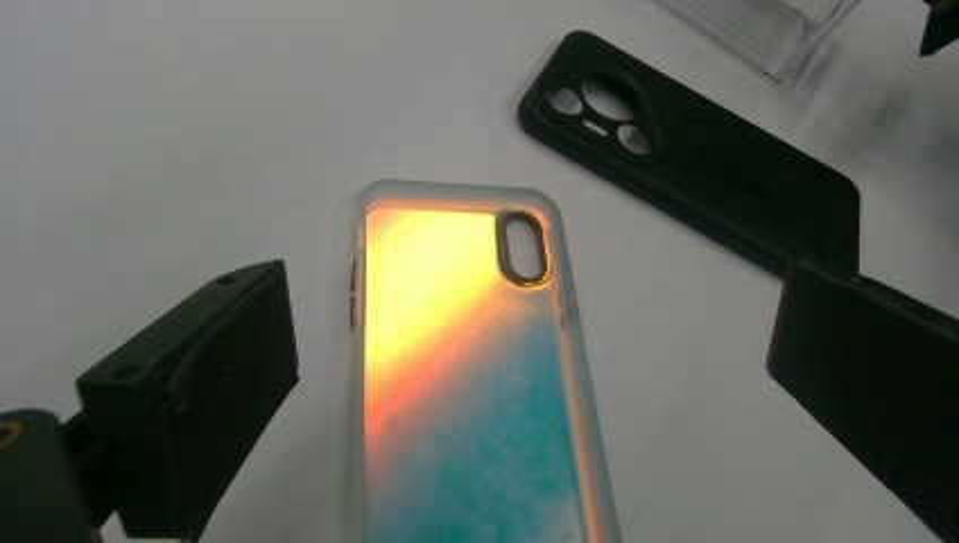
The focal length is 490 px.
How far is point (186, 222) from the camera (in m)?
0.16
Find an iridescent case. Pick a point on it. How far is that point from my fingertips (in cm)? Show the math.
Where the fingertips would meet: pixel (524, 299), depth ~ 11.2 cm
Iridescent case: pixel (485, 469), depth ~ 14.4 cm
Ahead = object depth - fingertip depth = 14.4 - 11.2 = 3.2 cm
Right of the fingertips ~ -0.8 cm
Down from the fingertips ~ 5.2 cm
Distance = sqrt(ahead**2 + right**2 + down**2) = sqrt(3.2**2 + (-0.8)**2 + 5.2**2) = 6.2 cm
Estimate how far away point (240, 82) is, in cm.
18.8
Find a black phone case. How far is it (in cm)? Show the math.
Location: (754, 193)
Edge pixels: (542, 74), (857, 252)
Apparent span = sqrt((857 - 542)**2 + (252 - 74)**2) = 362 px
True span ~ 16.0 cm
Distance = focal length * true span / apparent span = 490 * 16.0 / 362 = 21.7 cm
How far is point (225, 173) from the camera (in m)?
0.17
